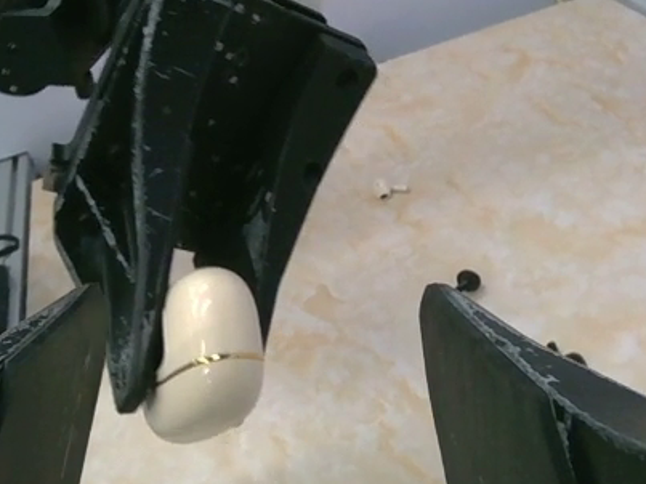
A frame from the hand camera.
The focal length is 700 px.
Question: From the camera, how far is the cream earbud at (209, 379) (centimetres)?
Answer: 17.7cm

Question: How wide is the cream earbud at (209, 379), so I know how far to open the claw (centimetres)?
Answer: 2.7cm

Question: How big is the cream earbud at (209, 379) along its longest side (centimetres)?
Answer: 4.7cm

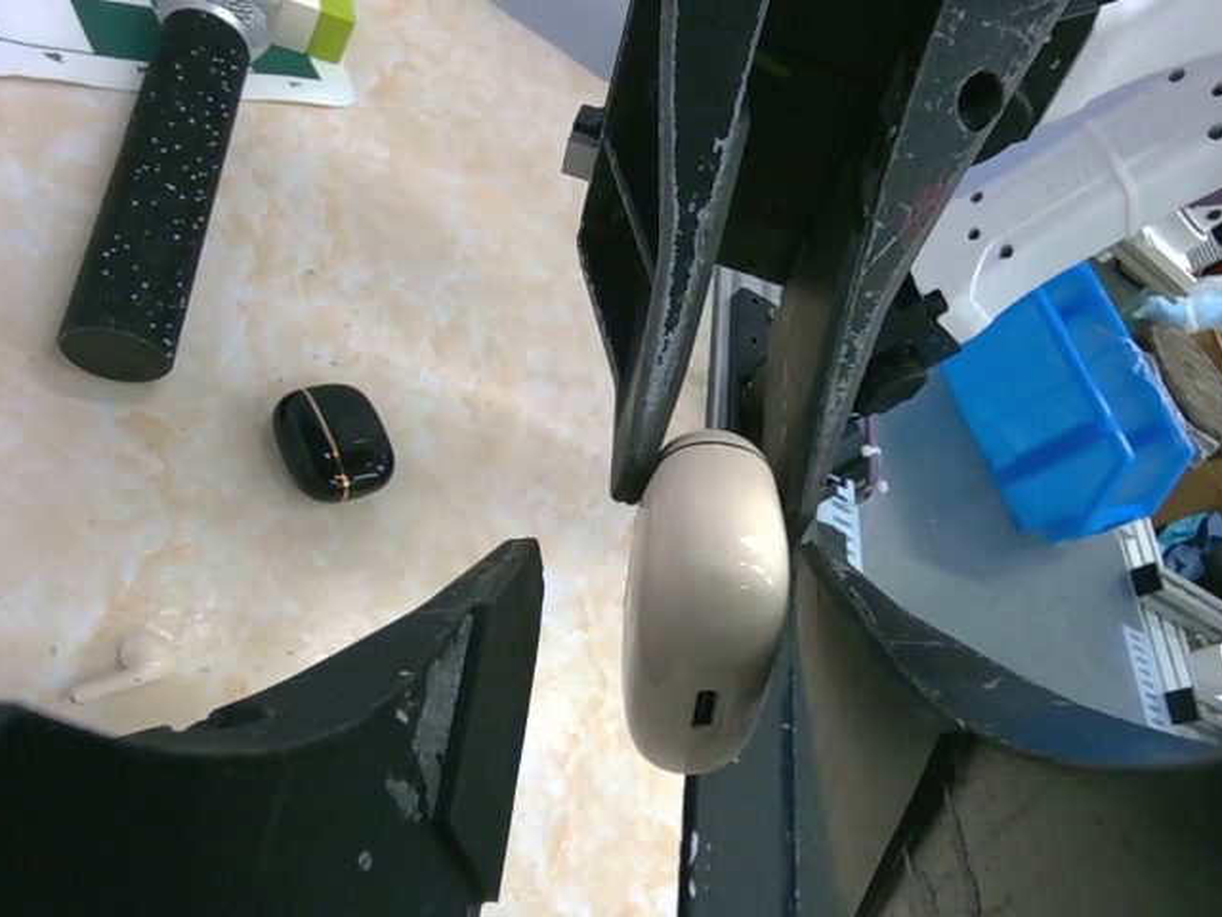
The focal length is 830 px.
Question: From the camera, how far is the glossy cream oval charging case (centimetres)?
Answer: 11.3cm

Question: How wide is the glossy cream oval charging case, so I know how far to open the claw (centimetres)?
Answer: 2.3cm

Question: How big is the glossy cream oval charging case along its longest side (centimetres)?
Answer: 5.3cm

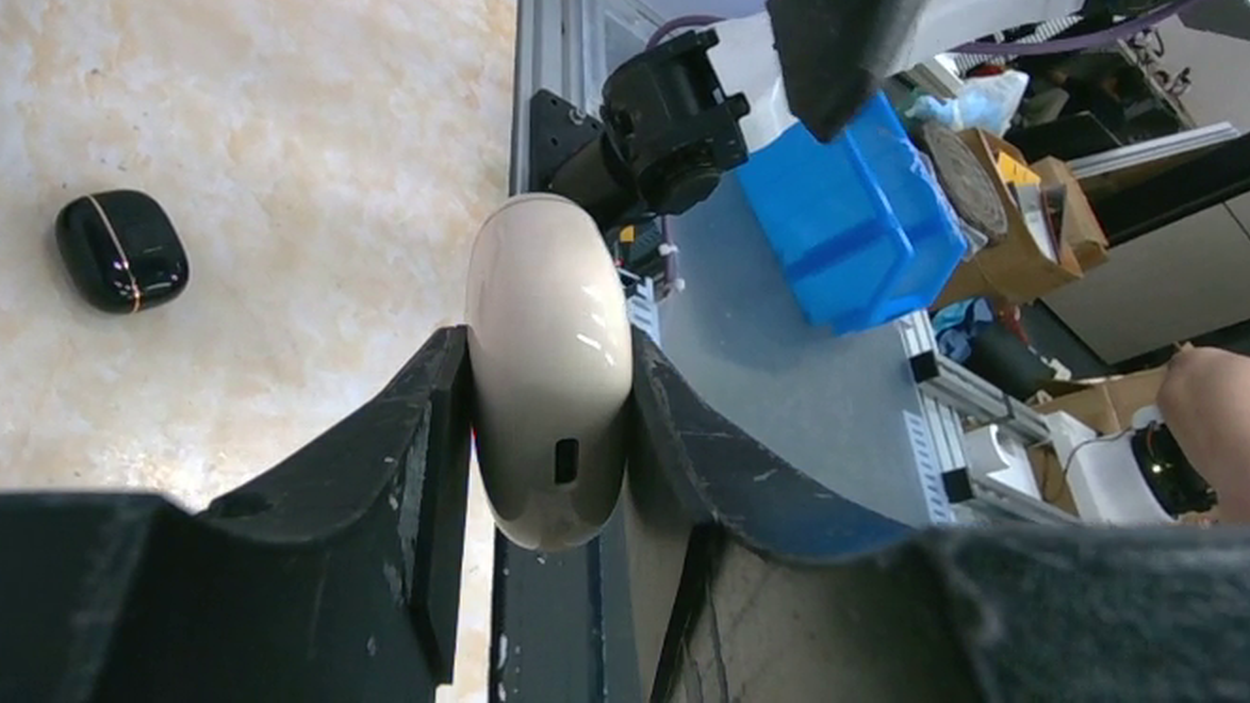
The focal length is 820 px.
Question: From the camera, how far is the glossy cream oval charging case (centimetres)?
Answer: 10.9cm

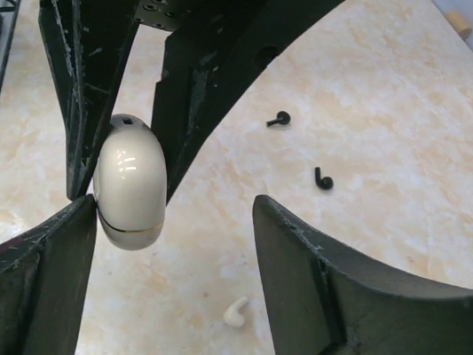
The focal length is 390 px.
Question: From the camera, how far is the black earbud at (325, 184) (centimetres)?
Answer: 43.0cm

